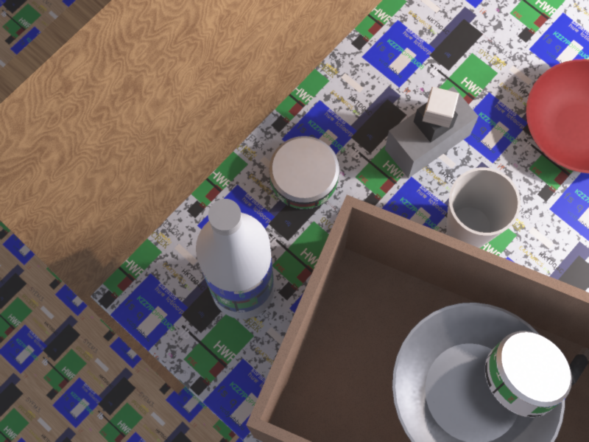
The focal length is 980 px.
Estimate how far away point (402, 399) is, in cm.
101.5
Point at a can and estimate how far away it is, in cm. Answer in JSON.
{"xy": [528, 374], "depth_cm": 99.3}
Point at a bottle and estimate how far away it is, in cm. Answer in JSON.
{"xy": [235, 261], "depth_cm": 96.1}
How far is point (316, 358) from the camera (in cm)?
115.0
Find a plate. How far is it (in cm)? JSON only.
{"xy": [457, 381], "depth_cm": 104.6}
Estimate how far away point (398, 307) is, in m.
1.167
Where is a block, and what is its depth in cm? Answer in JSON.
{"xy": [417, 145], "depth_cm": 116.4}
